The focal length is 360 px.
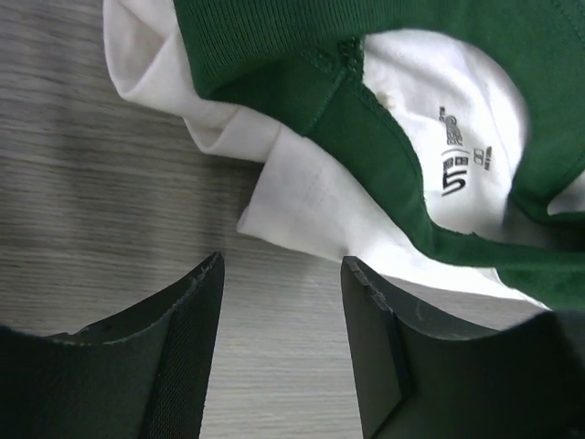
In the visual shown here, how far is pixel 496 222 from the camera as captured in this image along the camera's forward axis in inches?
6.20

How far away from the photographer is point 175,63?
10.2cm

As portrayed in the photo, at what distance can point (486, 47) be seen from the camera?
0.127 meters

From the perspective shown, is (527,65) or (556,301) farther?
(556,301)

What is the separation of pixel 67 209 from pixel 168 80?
0.218ft

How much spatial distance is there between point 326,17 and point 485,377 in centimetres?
9.6

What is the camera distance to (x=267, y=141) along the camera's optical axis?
0.123 meters

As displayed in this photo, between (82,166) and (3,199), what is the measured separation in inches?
1.16

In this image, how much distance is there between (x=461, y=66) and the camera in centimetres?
12.8

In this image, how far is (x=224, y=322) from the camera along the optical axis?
163mm

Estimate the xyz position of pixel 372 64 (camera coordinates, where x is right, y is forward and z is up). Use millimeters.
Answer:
(27, 123, 54)

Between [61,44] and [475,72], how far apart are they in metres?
0.145

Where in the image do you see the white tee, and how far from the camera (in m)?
[311, 200], 0.135 m

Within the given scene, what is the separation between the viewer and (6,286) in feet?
0.444

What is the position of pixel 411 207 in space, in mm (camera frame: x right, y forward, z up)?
(43, 132, 5)

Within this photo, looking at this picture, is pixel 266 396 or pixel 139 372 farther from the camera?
pixel 266 396

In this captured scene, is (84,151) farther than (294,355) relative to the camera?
No

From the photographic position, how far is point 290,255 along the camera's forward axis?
0.530 ft
